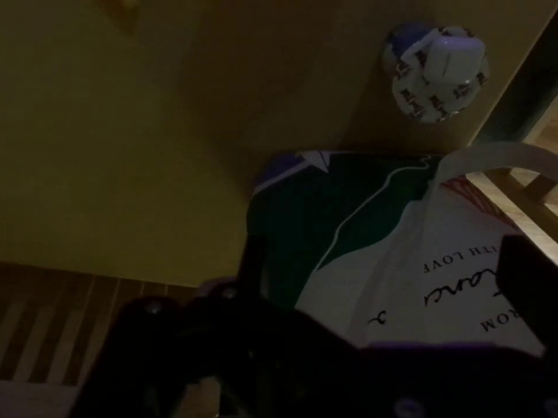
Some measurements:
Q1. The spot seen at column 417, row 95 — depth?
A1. 16.7 inches

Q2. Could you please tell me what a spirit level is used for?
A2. A spirit level is used to check whether a surface is perfectly horizontal or vertical.

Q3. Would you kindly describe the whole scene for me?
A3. This is a dim view of a yellowish surface with a green and white printed bag beside it and a small round item with a pale top in the upper right. Dark gripper parts fill much of the lower edge, and striped wooden flooring or slats show at the sides.

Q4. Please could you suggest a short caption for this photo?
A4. Printed bag beside a yellowish surface in dim light

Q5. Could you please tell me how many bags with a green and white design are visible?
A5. There is one bag with a green and white design.

